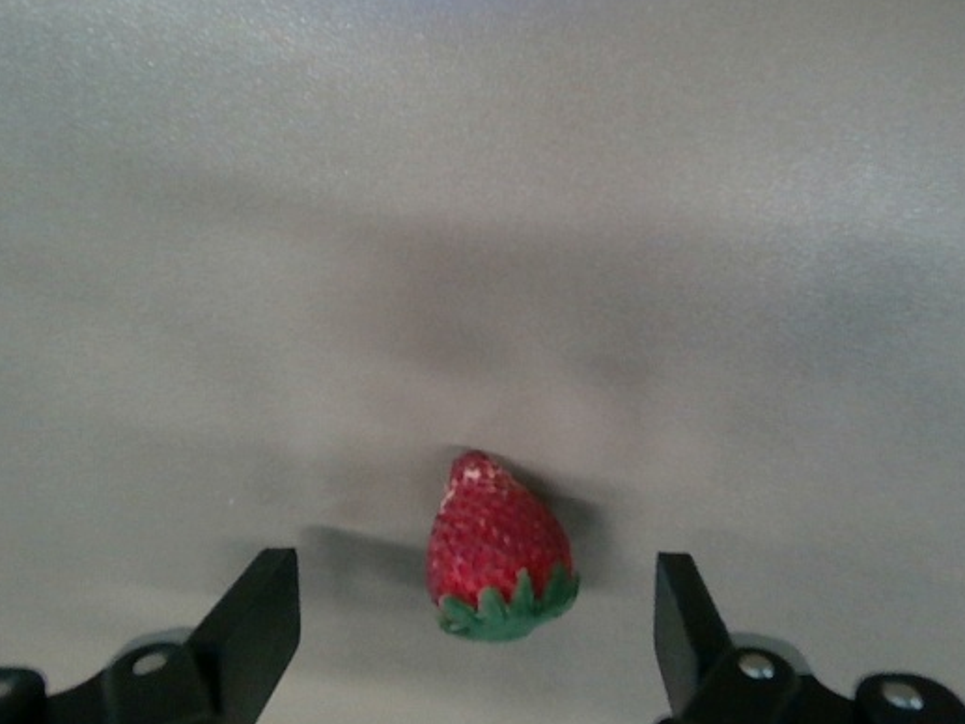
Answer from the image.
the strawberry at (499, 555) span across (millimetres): 29
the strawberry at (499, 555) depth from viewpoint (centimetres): 14
